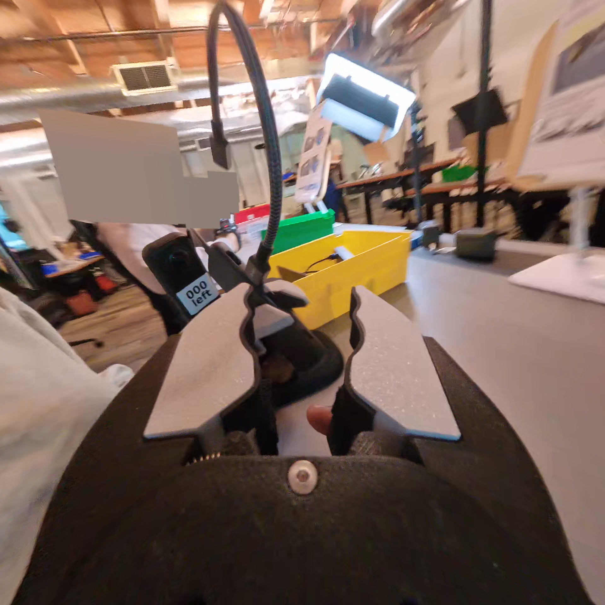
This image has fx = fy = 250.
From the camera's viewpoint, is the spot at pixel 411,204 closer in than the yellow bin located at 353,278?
no
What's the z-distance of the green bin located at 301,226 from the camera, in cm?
Roughly 95.6 centimeters from the viewpoint.
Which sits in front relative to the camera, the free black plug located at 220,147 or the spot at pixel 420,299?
The free black plug located at 220,147 is nearer the lens.
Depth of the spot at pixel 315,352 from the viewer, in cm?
Its depth is about 29.3 centimeters.
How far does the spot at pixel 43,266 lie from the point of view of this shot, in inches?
126.4 inches from the camera.
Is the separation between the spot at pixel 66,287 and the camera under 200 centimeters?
no
